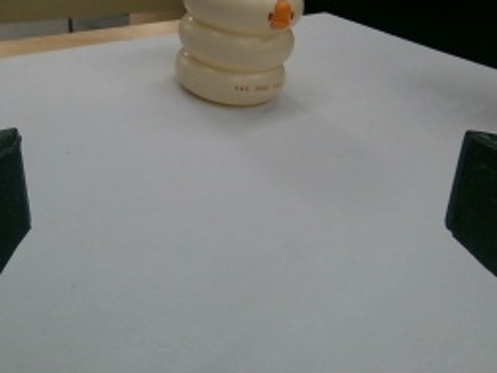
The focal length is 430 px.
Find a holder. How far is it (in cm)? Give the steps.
Pixel: (238, 38)
Endpoints: (178, 31), (293, 43)
Size in pixels = sqrt((293 - 178)**2 + (43 - 31)**2) = 116 px
Real size ~ 9.9 cm
Depth = focal length * real size / size in pixels = 430 * 9.9 / 116 = 36.7 cm
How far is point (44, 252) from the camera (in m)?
0.21
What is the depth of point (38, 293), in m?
0.19
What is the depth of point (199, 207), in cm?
25.7
